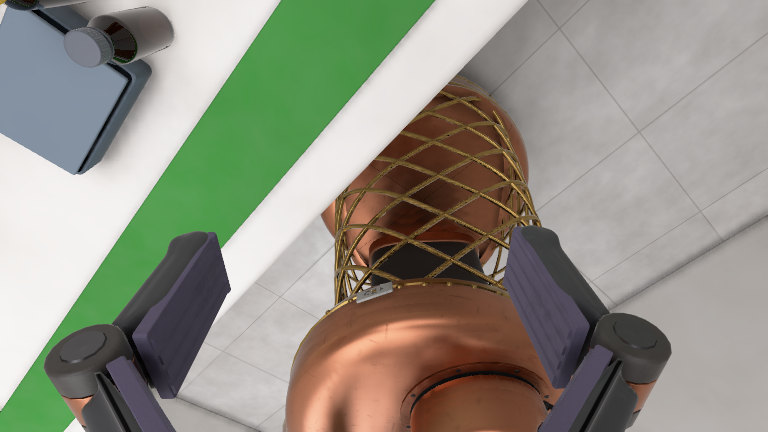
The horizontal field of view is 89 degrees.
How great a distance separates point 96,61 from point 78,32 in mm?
17

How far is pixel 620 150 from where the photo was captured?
3.780 feet

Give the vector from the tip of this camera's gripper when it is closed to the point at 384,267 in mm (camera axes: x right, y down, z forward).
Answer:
(7, 111, 825)

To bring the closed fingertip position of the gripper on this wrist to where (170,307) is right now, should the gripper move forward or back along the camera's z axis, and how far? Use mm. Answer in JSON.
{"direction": "back", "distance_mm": 35}

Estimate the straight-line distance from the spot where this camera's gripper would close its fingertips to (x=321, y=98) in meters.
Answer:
0.250

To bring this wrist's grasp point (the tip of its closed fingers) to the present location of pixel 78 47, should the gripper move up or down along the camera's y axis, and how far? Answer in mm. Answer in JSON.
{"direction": "up", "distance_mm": 117}

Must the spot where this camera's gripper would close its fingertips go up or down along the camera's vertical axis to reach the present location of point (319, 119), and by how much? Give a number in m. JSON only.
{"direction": "up", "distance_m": 0.102}

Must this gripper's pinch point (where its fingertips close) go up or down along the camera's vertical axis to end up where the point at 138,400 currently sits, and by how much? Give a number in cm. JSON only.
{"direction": "down", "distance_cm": 2.2}

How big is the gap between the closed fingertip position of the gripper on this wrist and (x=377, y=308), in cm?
31.0

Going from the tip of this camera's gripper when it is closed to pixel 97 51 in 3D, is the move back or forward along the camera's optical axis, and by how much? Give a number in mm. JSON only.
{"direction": "forward", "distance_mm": 107}

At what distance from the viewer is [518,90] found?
3.450 feet

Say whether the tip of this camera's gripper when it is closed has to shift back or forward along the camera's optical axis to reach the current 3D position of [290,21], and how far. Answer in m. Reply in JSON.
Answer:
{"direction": "forward", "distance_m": 0.181}

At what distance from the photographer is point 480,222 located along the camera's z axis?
103.6cm

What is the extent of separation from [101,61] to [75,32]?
0.019m

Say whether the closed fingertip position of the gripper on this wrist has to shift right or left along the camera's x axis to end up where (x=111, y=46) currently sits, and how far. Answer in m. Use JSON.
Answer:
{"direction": "left", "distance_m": 0.169}

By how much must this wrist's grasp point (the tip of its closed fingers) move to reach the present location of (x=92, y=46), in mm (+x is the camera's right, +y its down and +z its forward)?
(-172, -118, 105)

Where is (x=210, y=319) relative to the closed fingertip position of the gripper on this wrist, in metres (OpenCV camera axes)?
(-0.048, 0.018, -0.014)

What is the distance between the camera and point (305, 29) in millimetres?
320

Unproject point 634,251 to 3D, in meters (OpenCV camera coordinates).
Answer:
(0.863, 0.122, 1.358)

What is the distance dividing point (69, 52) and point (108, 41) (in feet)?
0.074
